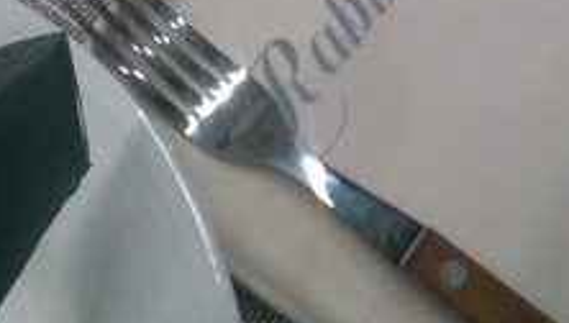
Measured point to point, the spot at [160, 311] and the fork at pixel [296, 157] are 5.4 cm apart.
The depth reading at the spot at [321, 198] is 14.7 cm.
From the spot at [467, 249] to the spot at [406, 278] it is 1.8 cm.
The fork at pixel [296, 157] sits 14.9 cm from the camera.
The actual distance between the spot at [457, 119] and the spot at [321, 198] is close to 4.6 cm.
